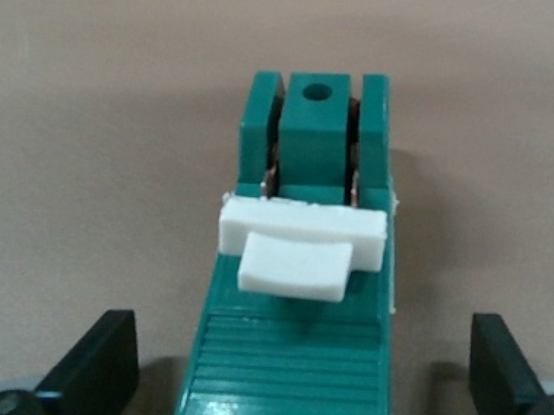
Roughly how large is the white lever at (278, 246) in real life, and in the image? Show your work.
True span: about 3.7 cm
Edges: (220, 240), (382, 259)
Span in the image = sqrt((382 - 220)^2 + (259 - 240)^2) = 163 px
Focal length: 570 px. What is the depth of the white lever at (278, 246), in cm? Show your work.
Depth = focal length * true span / span in the image = 570 * 3.7 / 163 = 12.9 cm
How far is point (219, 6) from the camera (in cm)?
30.8
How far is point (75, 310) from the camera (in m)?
0.164
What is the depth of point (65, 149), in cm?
21.9
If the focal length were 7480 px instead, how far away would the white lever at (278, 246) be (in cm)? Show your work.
Depth = focal length * true span / span in the image = 7480 * 3.7 / 163 = 169.8 cm
